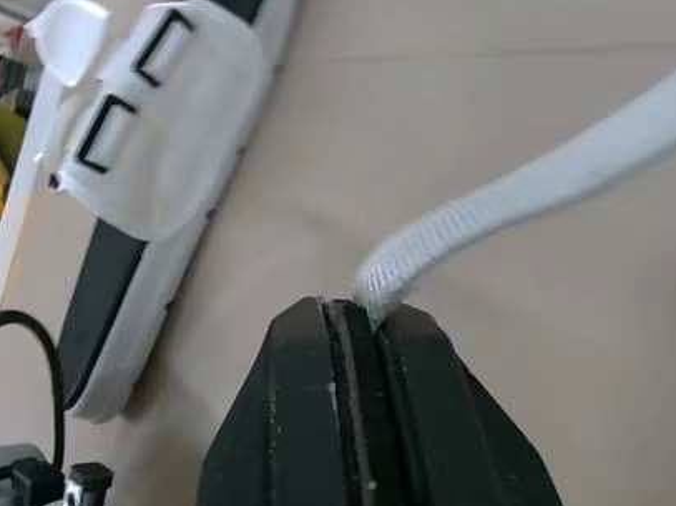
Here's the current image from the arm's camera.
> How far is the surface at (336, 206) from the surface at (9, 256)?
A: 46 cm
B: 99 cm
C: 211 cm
A
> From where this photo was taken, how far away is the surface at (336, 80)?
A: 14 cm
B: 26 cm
B
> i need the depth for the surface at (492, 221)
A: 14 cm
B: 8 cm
B
